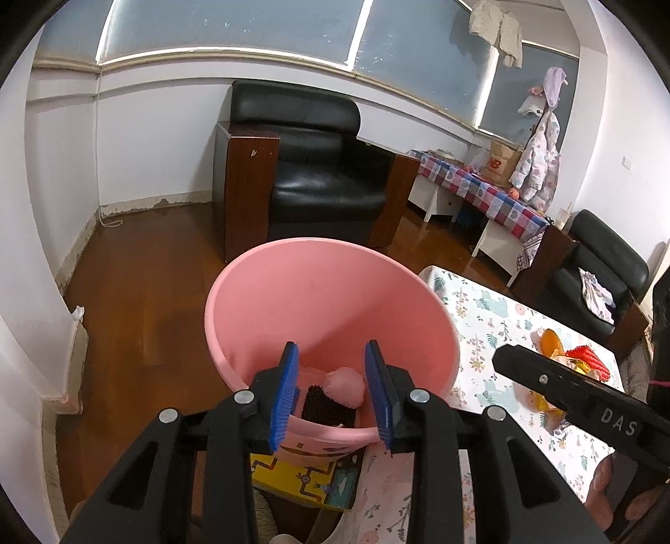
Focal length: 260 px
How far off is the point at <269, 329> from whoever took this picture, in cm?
The depth is 31.3 centimetres.

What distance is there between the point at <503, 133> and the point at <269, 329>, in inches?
105.9 inches or so.

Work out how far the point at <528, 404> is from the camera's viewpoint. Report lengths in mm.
It's about 205 millimetres away.

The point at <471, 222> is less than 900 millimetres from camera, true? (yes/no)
no

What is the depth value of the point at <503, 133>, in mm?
Roughly 1751 millimetres.

